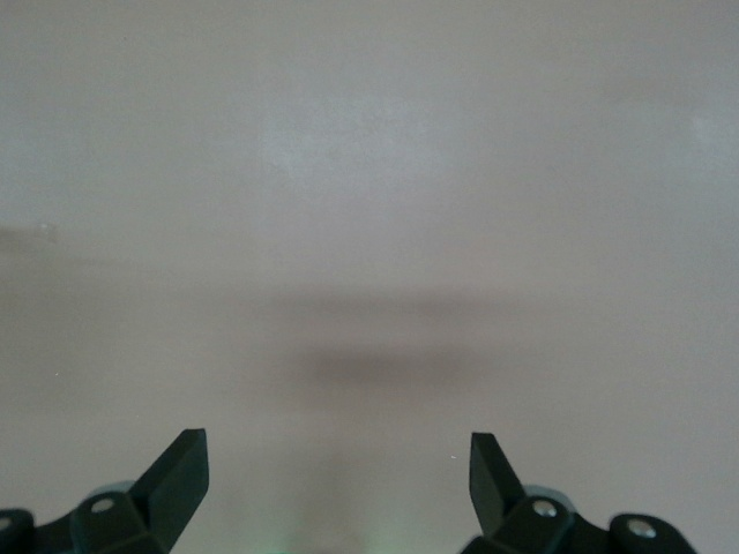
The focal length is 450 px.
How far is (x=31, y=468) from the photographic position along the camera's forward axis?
625 mm

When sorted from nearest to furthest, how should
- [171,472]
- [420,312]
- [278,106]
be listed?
[171,472]
[278,106]
[420,312]

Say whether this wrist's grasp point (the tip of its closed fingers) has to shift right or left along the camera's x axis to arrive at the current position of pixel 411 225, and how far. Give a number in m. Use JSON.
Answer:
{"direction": "right", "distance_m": 0.062}

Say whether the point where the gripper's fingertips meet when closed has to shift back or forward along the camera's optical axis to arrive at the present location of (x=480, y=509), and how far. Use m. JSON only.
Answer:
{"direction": "back", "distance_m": 0.030}

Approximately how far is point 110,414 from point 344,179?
0.458 metres

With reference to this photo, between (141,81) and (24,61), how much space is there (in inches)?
5.50

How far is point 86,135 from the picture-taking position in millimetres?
555

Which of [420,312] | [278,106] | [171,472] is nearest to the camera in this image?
[171,472]

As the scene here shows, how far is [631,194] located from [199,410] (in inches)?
25.59

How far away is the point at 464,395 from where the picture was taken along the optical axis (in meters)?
0.622

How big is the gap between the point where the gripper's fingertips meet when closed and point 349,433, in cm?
49.0

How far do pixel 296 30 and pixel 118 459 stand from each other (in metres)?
0.625

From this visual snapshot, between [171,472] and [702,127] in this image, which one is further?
[702,127]

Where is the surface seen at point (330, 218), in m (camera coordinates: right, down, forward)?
(-0.054, -0.078, 0.578)

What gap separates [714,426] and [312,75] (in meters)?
0.737

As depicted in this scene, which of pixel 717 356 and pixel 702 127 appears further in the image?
pixel 717 356

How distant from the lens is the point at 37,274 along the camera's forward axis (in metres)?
0.582

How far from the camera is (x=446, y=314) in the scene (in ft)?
1.975

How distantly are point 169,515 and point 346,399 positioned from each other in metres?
0.508

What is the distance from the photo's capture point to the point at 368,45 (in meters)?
0.544

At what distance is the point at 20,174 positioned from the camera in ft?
1.841

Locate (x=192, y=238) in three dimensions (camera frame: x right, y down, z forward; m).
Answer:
(-0.234, -0.053, 0.578)

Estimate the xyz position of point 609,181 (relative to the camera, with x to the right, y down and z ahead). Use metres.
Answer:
(0.308, -0.126, 0.578)

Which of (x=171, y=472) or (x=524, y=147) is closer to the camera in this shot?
(x=171, y=472)

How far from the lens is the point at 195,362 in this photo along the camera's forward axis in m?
0.606

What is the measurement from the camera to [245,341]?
602 mm

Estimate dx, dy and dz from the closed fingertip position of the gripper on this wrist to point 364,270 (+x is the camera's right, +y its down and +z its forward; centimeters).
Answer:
(0.0, -7.0, 42.6)
